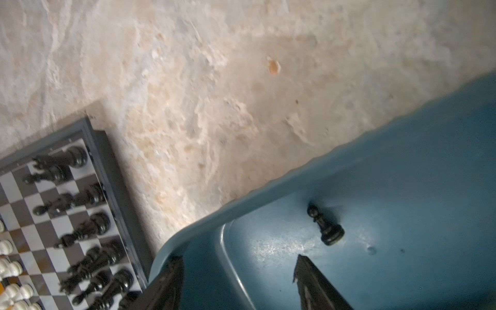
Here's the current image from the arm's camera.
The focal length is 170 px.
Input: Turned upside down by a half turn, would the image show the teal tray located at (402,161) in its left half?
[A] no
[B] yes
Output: B
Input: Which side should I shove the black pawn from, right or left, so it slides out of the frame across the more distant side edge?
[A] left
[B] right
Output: B
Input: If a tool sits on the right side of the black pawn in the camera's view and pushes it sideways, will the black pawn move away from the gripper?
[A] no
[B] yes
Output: A
